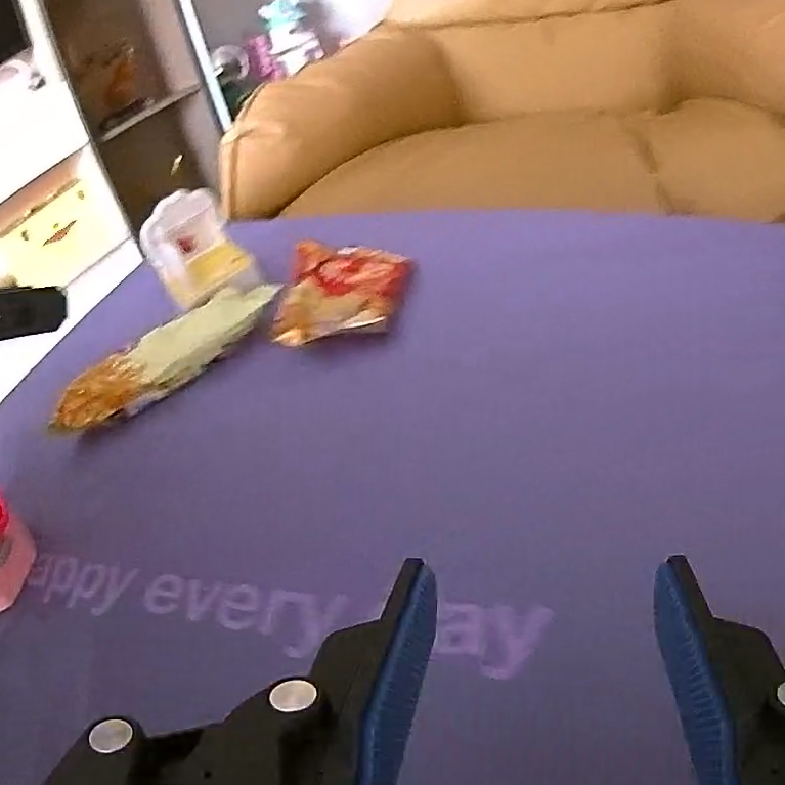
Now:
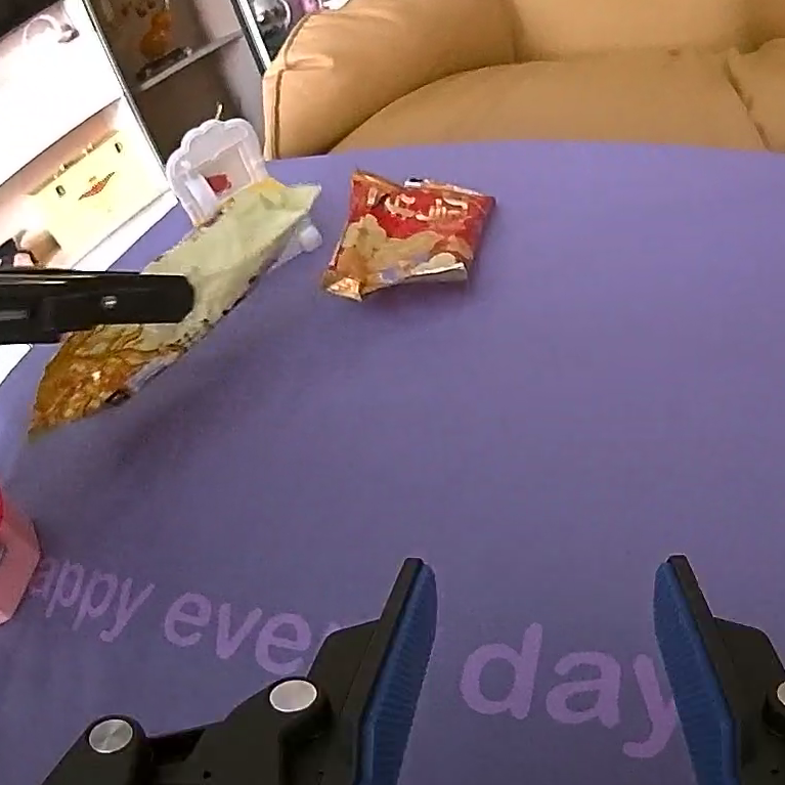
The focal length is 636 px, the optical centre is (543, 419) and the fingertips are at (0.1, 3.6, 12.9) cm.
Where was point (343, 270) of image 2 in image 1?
[288, 323]
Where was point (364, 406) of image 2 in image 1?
[306, 430]
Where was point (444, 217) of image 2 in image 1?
[372, 279]
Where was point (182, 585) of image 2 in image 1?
[160, 569]
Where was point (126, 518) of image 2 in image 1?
[113, 518]
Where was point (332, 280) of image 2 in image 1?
[279, 332]
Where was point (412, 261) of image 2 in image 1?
[344, 315]
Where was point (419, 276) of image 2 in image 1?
[349, 329]
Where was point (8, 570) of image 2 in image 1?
[13, 562]
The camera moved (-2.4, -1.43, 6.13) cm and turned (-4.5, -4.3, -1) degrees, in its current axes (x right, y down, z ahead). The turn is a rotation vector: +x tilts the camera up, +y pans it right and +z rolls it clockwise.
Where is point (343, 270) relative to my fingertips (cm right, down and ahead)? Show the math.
In image 1: (288, 323)
Lens distortion: too large to triangulate
Depth ≈ 25.3 cm
Right of the camera ≈ -8.4 cm
Down from the camera ≈ -6.3 cm
Offset = (right, down, depth) - fingertips = (-8.4, -6.3, 25.3) - (0.1, 3.6, 12.9) = (-8.5, -9.9, 12.4) cm
Between the fingers? no
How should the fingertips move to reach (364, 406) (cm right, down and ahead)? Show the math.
In image 1: (306, 430)
Lens distortion: small
Without the rotation = (306, 430) rotated by (4.5, 4.3, 1) degrees = (359, 377)
Parallax in y = 377 - 406 = -29 px
Pixels from centre = 377 - 419 = -42 px
Depth = (focal length · move down - pixels from centre · move ahead) / parallax = (636 · (-1.43) - (-42) · 6.13) / (-29) = (-909.48 - (-257.46)) / (-29) = -652.02 / (-29) = 22.5 cm
Right of the camera ≈ -6.5 cm
Down from the camera ≈ -0.5 cm
Offset = (right, down, depth) - fingertips = (-6.5, -0.5, 22.5) - (0.1, 3.6, 12.9) = (-6.6, -4.1, 9.6) cm
Between the fingers? no
